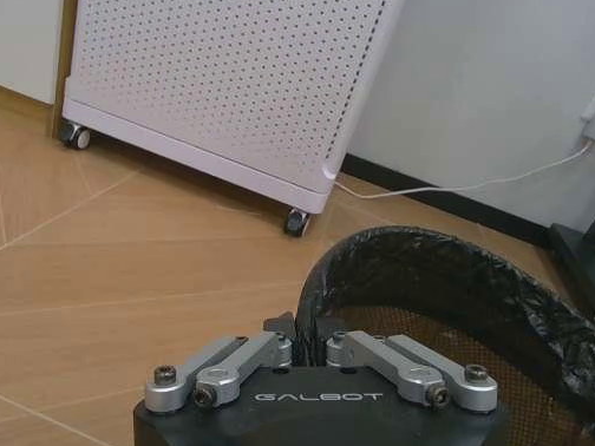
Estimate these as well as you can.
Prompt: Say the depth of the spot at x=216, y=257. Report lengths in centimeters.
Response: 75.7 cm.

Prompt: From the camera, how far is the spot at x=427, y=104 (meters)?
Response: 1.239 m.

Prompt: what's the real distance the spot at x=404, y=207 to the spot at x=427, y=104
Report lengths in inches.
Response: 11.0 in.

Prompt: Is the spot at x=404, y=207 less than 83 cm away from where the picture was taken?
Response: No.

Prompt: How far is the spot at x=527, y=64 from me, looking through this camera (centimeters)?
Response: 115.6 cm.

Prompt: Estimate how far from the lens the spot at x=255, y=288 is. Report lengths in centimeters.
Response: 72.0 cm.

